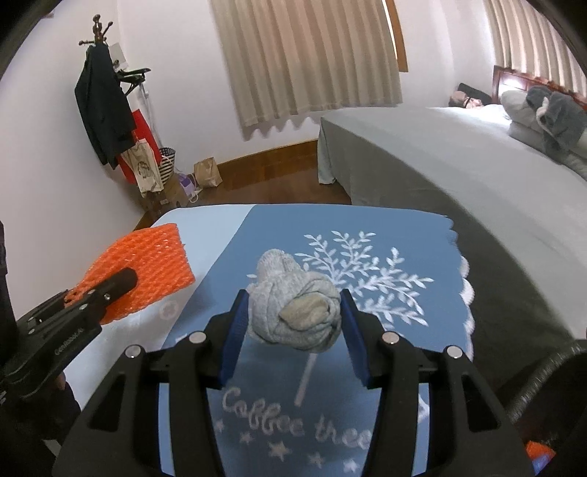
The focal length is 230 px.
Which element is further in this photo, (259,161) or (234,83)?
(259,161)

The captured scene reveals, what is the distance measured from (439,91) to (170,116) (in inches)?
109.80

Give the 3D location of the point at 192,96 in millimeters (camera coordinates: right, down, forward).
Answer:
(-895, -1257, 1509)

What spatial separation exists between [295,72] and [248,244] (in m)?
1.820

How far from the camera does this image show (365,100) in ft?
5.545

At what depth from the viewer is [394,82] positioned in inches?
61.51

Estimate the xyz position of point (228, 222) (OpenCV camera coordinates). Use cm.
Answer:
(-11.7, -3.4, 38.4)

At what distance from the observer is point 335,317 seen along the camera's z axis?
104 mm

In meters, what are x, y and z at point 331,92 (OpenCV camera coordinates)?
(0.314, -1.297, 1.633)

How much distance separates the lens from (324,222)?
0.329 meters

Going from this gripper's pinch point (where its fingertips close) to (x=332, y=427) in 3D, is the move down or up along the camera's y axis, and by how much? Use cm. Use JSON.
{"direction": "down", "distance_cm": 10.9}

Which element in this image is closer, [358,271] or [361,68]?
[358,271]

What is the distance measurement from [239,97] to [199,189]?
918 millimetres

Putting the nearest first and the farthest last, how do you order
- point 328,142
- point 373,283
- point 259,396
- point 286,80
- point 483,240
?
point 259,396, point 373,283, point 483,240, point 328,142, point 286,80

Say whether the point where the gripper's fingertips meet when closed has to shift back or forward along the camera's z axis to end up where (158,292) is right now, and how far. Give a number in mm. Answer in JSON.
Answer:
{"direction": "forward", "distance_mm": 30}

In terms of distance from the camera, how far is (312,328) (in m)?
0.101

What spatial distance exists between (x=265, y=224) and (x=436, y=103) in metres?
2.657

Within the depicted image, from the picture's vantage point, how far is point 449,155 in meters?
0.561

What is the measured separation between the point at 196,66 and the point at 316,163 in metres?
1.435

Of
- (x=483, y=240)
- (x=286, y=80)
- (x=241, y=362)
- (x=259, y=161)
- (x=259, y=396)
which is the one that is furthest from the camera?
(x=259, y=161)

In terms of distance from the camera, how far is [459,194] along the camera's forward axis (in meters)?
0.433

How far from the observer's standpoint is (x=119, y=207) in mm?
1189

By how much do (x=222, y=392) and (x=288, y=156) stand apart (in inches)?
80.60

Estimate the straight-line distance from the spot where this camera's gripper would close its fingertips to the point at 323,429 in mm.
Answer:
112

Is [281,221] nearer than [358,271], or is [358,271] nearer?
[358,271]

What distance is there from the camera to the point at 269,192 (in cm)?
168.3

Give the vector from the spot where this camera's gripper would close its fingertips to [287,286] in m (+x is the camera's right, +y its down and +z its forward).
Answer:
(-0.005, -0.015, -0.020)
